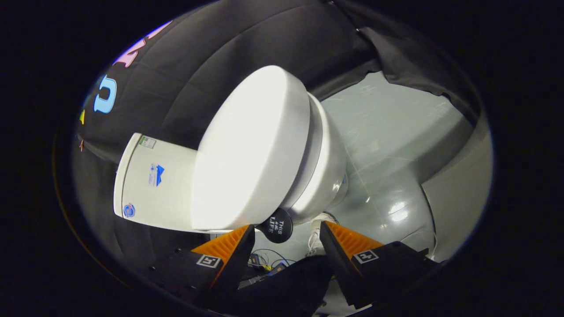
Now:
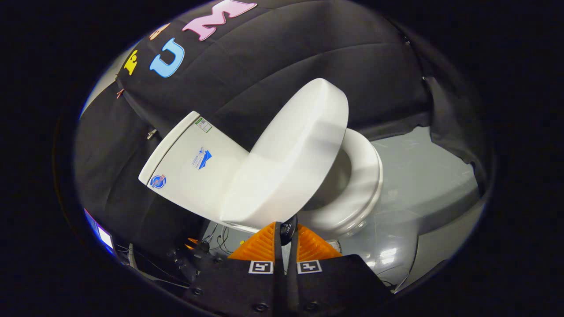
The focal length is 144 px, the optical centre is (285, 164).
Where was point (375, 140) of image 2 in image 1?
[329, 97]
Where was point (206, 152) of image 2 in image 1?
[158, 167]
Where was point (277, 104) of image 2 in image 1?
[213, 95]
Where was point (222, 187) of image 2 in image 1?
[186, 196]
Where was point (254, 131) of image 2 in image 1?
[200, 130]
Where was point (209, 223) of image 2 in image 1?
[210, 236]
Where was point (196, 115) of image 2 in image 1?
[138, 136]
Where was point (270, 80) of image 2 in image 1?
[196, 75]
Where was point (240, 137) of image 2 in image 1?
[191, 140]
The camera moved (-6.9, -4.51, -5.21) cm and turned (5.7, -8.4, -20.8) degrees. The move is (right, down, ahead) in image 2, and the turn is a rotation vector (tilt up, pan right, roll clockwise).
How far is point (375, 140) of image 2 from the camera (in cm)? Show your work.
Same point in image 1: (329, 97)
Lens distortion: too large to triangulate
Depth by eye ≈ 58.4 cm
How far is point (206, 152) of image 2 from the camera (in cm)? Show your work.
Same point in image 1: (158, 167)
Lens distortion: too large to triangulate
Depth by eye ≈ 44.5 cm
